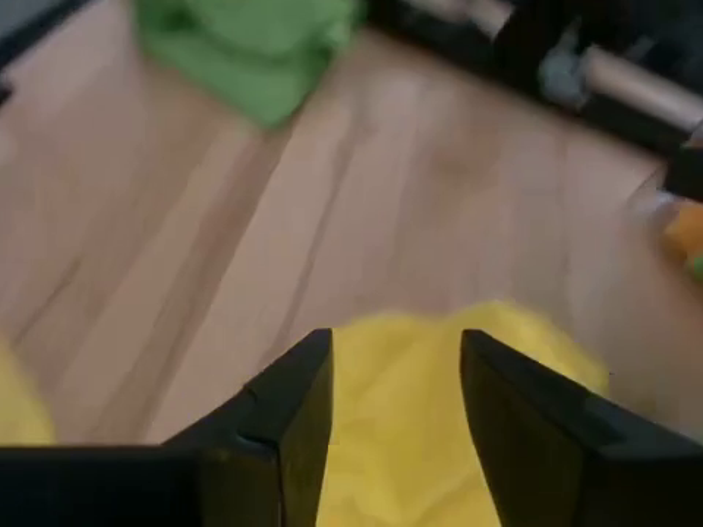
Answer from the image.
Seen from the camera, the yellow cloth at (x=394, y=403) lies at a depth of 23.2 centimeters.
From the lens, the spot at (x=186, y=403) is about 22.7 centimeters away.
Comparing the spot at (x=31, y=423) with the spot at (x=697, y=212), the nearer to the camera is the spot at (x=31, y=423).
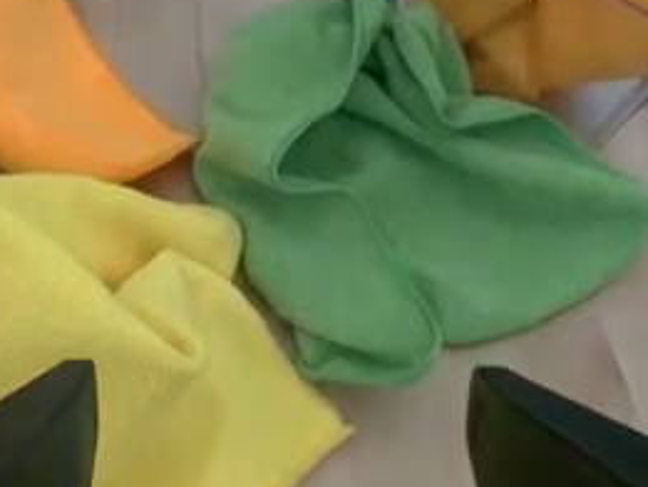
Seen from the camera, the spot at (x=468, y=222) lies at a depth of 39.9 centimeters.
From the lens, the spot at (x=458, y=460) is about 33.8 centimeters away.
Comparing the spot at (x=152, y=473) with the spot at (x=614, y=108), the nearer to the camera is the spot at (x=152, y=473).
